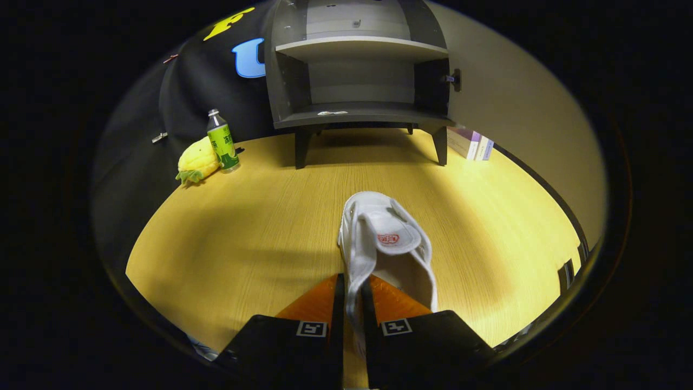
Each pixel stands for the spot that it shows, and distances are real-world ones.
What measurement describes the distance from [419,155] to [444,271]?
343 mm

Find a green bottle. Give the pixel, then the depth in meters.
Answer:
(222,142), 0.338 meters

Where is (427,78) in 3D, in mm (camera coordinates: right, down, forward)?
(198, -369, 317)

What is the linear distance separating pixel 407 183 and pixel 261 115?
1.965ft

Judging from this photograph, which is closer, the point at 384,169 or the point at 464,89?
the point at 464,89

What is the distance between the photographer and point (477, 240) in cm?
20.7

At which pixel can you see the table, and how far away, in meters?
(243, 244), 0.215 meters

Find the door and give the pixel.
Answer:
(520, 108)

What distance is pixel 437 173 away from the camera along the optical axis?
35.0 cm

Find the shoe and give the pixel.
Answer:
[387, 238]

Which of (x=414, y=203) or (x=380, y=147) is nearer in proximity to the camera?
(x=414, y=203)

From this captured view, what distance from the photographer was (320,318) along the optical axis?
7.3 cm

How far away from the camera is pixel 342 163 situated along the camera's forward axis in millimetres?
384

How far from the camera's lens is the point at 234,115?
0.502 metres

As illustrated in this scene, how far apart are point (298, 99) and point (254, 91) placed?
28.6cm

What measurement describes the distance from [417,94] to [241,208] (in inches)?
23.14

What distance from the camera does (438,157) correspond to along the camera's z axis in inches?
14.68

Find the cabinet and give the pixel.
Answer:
[360, 81]

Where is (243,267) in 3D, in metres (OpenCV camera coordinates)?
(-0.140, 0.097, 0.185)

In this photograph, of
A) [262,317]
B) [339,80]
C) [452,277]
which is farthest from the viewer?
[339,80]

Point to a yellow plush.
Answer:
(197,161)

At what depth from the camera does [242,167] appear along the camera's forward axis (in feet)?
1.327

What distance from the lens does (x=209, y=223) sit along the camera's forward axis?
0.242 meters
